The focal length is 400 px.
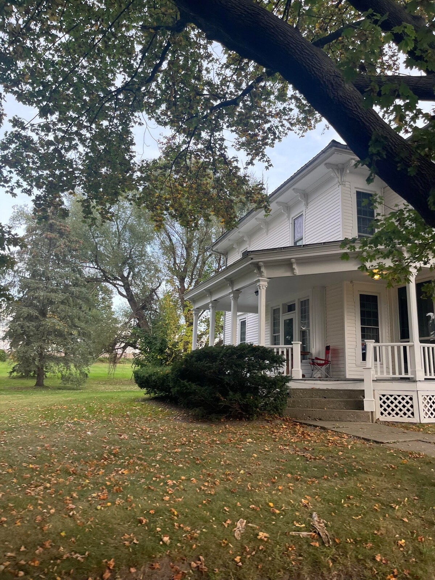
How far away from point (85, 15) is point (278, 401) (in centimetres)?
870

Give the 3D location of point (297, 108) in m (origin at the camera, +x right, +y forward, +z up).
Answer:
(1.95, 9.80, 4.40)

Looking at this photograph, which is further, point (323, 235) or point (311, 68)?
point (323, 235)

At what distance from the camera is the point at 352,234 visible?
12711 mm

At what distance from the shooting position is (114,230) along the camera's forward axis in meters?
31.7

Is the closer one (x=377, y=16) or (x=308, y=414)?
(x=377, y=16)

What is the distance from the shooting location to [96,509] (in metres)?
4.00

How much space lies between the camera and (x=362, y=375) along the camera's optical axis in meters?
12.1

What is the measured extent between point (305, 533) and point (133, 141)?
862 cm

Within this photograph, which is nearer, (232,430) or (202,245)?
(232,430)

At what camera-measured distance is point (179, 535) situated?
3.54 m

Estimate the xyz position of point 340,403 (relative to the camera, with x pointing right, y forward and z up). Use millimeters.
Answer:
(3038, 9969, -2797)

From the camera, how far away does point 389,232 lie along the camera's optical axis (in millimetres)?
5727

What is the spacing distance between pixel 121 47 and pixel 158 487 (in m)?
8.19

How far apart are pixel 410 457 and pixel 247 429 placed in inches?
122

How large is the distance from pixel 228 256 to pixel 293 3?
1823 centimetres

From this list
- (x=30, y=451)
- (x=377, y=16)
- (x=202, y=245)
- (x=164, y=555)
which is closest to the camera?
(x=164, y=555)

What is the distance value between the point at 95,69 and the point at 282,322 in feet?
34.9

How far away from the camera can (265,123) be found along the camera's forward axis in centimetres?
1023

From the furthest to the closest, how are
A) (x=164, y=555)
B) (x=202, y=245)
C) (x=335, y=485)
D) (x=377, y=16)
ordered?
(x=202, y=245), (x=335, y=485), (x=377, y=16), (x=164, y=555)

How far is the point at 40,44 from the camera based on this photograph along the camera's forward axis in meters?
7.84

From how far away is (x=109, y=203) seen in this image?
9664mm

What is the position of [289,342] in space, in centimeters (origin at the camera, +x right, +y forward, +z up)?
(267, 1508, -197)
